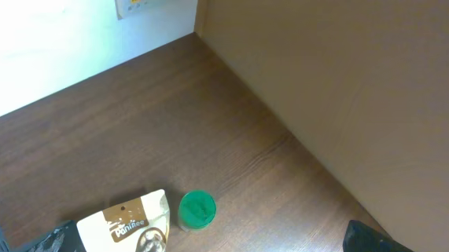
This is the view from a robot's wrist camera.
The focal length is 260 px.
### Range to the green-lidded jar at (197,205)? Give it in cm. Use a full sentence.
In camera coordinates, the green-lidded jar at (197,205) has a depth of 45.2 cm.

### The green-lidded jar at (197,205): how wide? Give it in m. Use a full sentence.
The width of the green-lidded jar at (197,205) is 0.065 m.

